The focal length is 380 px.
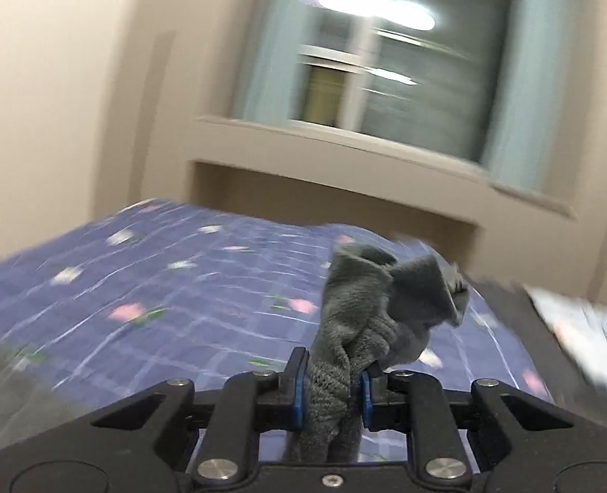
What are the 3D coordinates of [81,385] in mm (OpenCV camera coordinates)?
(-234, 140, 338)

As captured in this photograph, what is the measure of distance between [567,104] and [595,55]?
1.161 feet

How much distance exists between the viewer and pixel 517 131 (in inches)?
74.71

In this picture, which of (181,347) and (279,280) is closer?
(181,347)

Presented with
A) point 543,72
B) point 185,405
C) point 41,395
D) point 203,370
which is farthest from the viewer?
point 543,72

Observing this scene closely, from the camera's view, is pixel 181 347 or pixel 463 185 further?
pixel 463 185

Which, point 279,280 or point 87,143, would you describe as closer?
point 279,280

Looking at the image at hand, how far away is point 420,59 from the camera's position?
2210 mm

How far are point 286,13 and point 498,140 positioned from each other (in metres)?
1.394

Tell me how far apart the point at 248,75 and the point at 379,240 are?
1388 mm

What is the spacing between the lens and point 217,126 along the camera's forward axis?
167.9 cm

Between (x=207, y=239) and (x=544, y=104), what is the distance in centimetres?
202.6

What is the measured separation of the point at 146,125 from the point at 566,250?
212.5 cm

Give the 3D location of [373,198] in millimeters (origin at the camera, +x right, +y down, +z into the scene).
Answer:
(328, -228, 1803)

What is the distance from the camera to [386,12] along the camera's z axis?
7.032 feet

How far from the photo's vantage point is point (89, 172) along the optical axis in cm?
174.3

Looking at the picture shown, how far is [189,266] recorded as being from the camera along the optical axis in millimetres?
734

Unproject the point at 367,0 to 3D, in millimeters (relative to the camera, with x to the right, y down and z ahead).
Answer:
(369, -1548, 2062)

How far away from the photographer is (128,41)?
5.337 ft

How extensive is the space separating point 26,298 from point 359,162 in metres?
1.421

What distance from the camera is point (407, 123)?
230.9 centimetres

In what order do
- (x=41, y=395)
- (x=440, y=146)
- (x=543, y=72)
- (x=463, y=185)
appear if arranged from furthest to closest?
(x=440, y=146)
(x=543, y=72)
(x=463, y=185)
(x=41, y=395)

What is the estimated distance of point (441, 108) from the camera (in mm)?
2278
